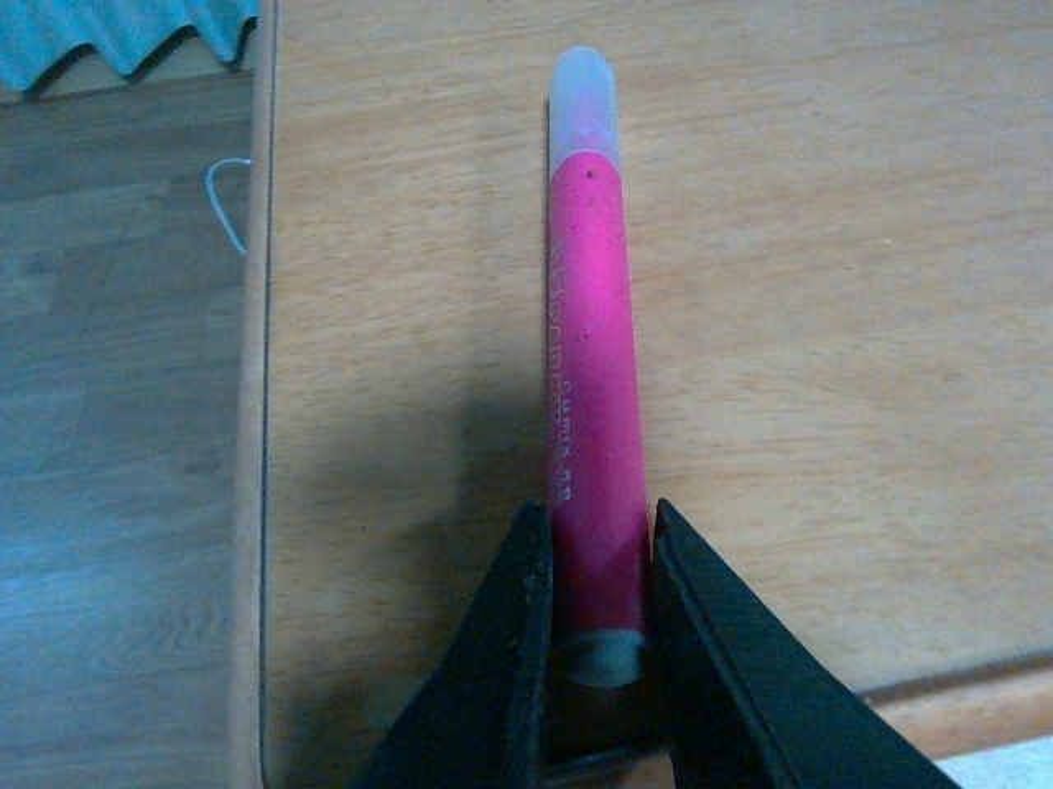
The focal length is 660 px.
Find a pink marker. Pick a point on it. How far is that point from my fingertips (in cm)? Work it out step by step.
Where the fingertips would meet: pixel (591, 522), depth ≈ 10.2 cm
Pink marker: pixel (598, 497), depth ≈ 9.4 cm
Forward = object depth - fingertip depth = 9.4 - 10.2 = -0.8 cm
Right of the fingertips ≈ 0.0 cm
Down from the fingertips ≈ -0.5 cm
Distance = sqrt(forward^2 + right^2 + down^2) = sqrt((-0.8)^2 + 0.0^2 + (-0.5)^2) = 0.9 cm
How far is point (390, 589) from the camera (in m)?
0.106
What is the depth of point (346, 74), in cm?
17.6
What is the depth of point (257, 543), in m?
0.113
